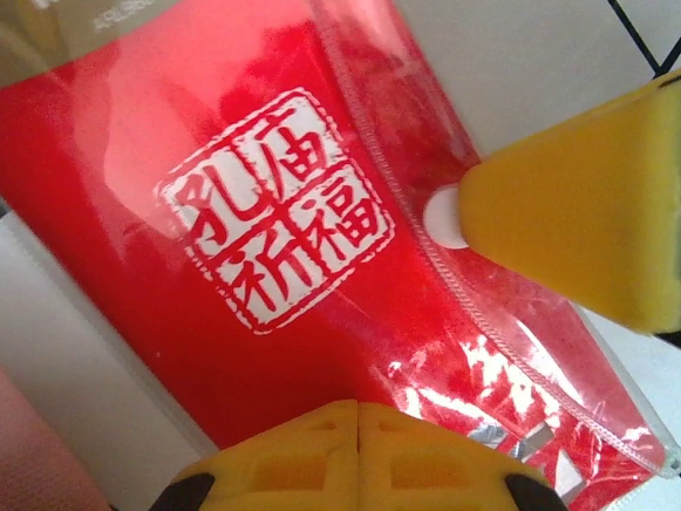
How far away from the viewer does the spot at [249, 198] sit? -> About 9.4 cm.
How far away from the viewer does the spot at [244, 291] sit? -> About 9.4 cm.
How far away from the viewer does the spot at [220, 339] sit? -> About 9.3 cm.
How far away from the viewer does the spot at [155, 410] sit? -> About 8.9 cm.
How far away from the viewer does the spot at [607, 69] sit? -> About 14.5 cm.
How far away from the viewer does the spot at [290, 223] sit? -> About 9.7 cm.
